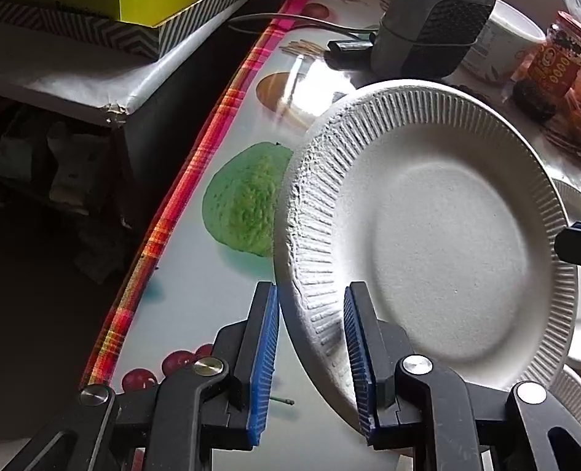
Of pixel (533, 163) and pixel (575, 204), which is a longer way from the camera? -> Pixel (575, 204).
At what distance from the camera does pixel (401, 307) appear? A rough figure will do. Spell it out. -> One hundred forty-five millimetres.
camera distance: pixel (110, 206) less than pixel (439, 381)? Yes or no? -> No.
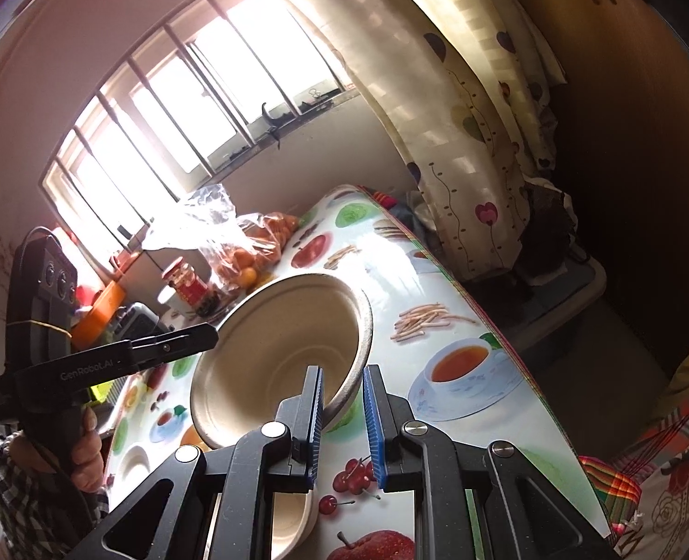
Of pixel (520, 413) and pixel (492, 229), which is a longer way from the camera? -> Pixel (492, 229).
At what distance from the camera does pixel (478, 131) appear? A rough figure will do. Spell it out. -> Three hundred eighty-one millimetres.
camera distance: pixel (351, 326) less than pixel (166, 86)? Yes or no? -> Yes.
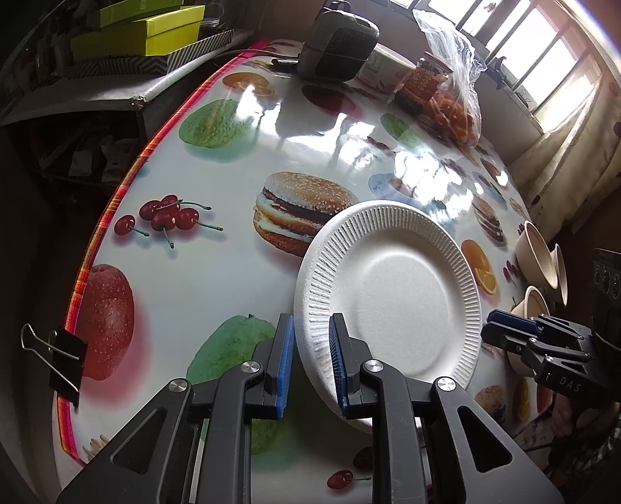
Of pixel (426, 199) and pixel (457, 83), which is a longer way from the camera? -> Pixel (457, 83).
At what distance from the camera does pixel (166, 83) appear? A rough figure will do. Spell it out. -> Two hundred thirty-three millimetres.
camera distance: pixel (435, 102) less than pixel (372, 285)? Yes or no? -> No.
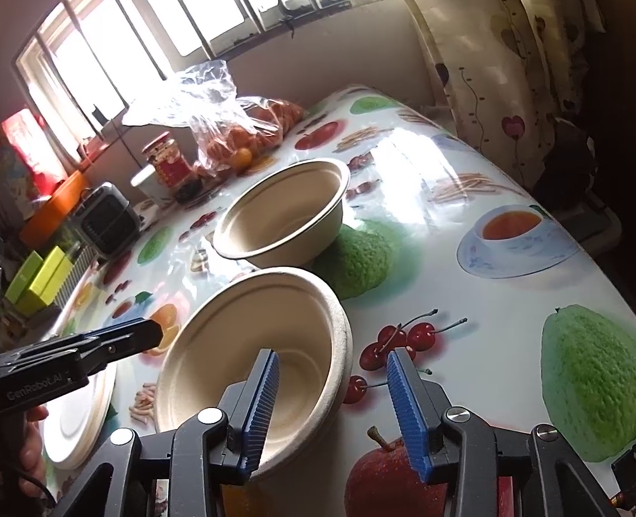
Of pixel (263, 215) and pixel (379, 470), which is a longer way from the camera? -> Pixel (263, 215).
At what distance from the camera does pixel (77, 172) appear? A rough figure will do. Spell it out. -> Seven hundred nine millimetres.
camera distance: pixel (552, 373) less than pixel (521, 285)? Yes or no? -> Yes.
